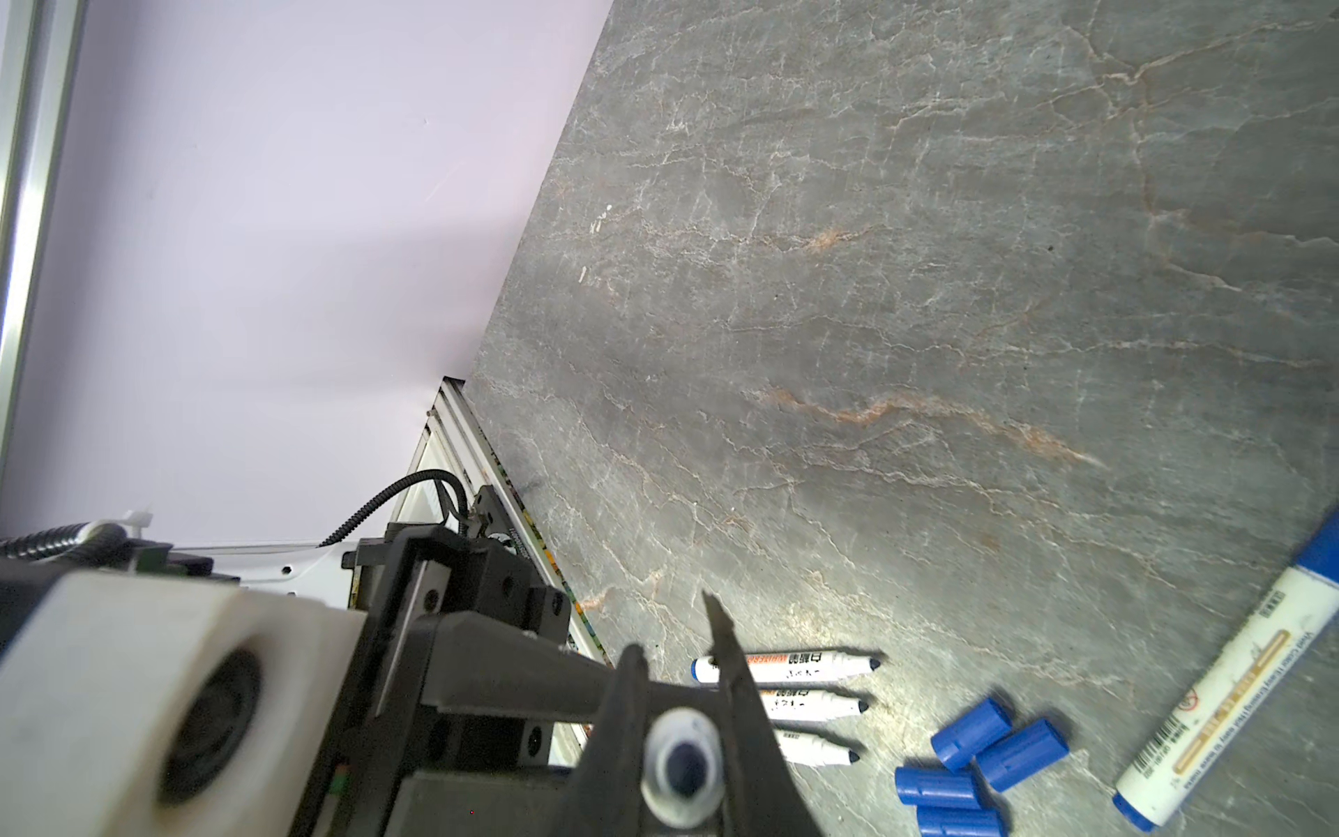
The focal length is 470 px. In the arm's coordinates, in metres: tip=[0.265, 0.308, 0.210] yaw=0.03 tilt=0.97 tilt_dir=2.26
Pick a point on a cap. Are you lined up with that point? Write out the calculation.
Cap: at (1034, 748)
Going straight down, the gripper lands at: (933, 584)
Offset right in the picture ~ 0.033 m
Offset up in the picture ~ -0.058 m
Picture right, in the arm's axes = (cos(yaw), sin(yaw)) = (cos(0.03), sin(0.03)) = (1.000, 0.030)
Picture up, in the arm's axes = (-sin(yaw), cos(yaw)) = (-0.030, 1.000)
Move = offset right * picture right + offset up * picture up = 0.033 * (1.000, 0.030) + (-0.058) * (-0.030, 1.000) = (0.035, -0.057) m
New position = tip + move = (0.265, 0.308) + (0.035, -0.057) = (0.300, 0.251) m
Distance to move = sqrt(0.035**2 + (-0.057)**2) = 0.067 m
Lined up (within 0.02 m)? 0.067 >= 0.02, so no
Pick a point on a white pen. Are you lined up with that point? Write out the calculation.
White pen: at (797, 667)
Going straight down, the gripper lands at: (933, 584)
Offset right in the picture ~ -0.072 m
Offset up in the picture ~ -0.045 m
Picture right, in the arm's axes = (cos(yaw), sin(yaw)) = (cos(0.03), sin(0.03)) = (1.000, 0.030)
Picture up, in the arm's axes = (-sin(yaw), cos(yaw)) = (-0.030, 1.000)
Move = offset right * picture right + offset up * picture up = -0.072 * (1.000, 0.030) + (-0.045) * (-0.030, 1.000) = (-0.071, -0.047) m
New position = tip + move = (0.265, 0.308) + (-0.071, -0.047) = (0.194, 0.261) m
Distance to move = sqrt((-0.071)**2 + (-0.047)**2) = 0.085 m
Lined up (within 0.02 m)? 0.085 >= 0.02, so no
